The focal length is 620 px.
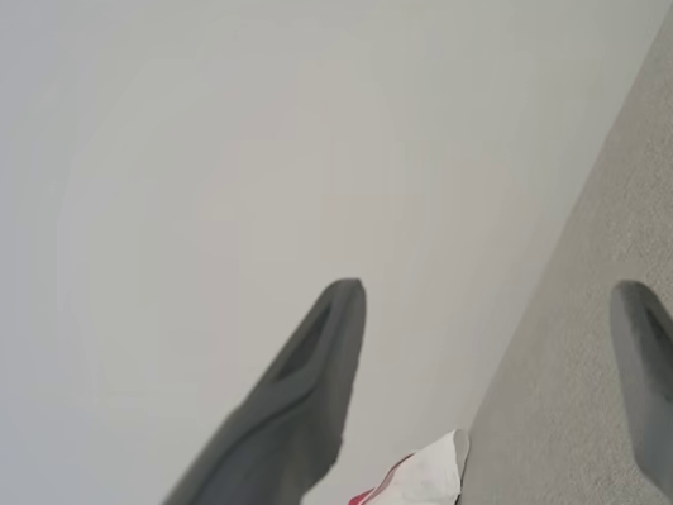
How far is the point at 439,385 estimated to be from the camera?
820 millimetres

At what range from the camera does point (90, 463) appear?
3.235ft

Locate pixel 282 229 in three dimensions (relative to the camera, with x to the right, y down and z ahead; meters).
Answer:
(-0.056, -0.026, 0.724)

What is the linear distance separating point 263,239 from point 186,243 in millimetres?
87

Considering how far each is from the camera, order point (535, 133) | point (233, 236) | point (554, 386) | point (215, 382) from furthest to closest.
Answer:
point (215, 382) → point (233, 236) → point (535, 133) → point (554, 386)

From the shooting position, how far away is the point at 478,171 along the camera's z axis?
64.6cm

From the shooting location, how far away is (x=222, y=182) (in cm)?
70.5

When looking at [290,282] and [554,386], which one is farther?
[290,282]

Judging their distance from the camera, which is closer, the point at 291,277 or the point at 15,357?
the point at 291,277

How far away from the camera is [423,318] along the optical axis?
764 mm

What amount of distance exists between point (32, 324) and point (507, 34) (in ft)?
2.158

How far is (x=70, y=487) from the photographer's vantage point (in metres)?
1.022

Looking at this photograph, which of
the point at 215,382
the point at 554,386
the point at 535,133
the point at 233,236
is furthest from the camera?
the point at 215,382

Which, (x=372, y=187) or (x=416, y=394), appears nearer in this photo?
(x=372, y=187)

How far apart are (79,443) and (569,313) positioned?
31.38 inches

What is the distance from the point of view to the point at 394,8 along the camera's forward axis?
1.871 feet

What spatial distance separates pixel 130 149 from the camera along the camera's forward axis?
0.703 metres

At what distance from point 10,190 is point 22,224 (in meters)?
0.042

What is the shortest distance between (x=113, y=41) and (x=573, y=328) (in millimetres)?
515

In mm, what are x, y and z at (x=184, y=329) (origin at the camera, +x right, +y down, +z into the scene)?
(-175, 90, 826)

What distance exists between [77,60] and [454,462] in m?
0.517

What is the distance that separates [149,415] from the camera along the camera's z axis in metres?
0.919

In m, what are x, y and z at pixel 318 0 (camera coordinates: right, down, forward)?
(-0.018, -0.233, 0.581)
